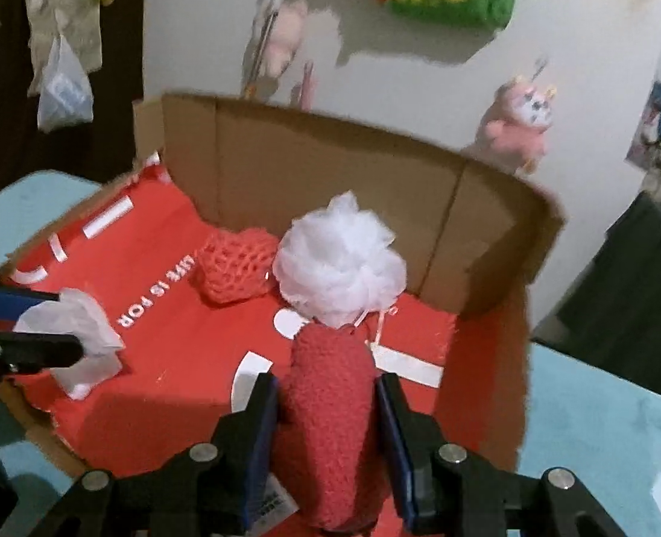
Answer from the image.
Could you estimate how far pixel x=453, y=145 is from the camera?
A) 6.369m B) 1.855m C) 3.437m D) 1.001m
D) 1.001m
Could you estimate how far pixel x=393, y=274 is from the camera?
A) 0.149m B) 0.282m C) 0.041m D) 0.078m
B) 0.282m
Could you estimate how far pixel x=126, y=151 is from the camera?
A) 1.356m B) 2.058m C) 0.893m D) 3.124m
A) 1.356m
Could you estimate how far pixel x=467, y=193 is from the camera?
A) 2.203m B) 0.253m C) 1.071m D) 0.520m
B) 0.253m
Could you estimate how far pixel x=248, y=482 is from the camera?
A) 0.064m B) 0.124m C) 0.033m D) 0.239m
A) 0.064m
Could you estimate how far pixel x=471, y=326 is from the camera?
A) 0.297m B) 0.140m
A) 0.297m
